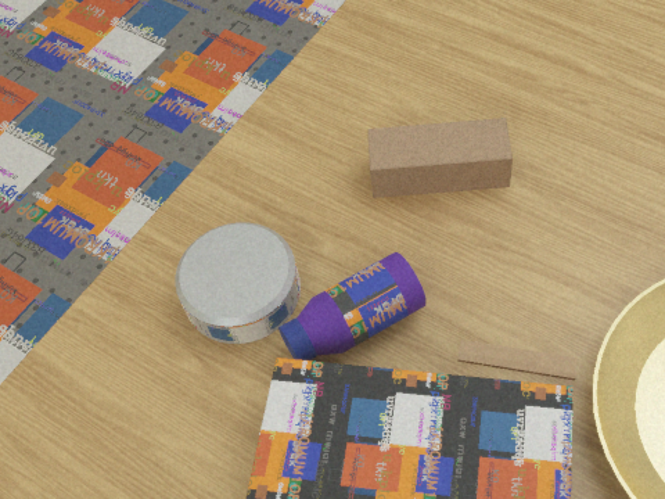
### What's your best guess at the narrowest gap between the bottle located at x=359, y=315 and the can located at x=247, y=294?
1.0 centimeters

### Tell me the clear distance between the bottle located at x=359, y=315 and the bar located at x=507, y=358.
3.4 centimeters

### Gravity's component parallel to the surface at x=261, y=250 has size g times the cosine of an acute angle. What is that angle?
90 degrees

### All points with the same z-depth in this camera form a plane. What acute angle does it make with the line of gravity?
57 degrees

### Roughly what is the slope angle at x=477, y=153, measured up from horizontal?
1 degree

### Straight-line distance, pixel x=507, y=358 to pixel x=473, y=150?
15.9 centimeters

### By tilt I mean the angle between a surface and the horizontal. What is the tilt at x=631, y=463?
32 degrees

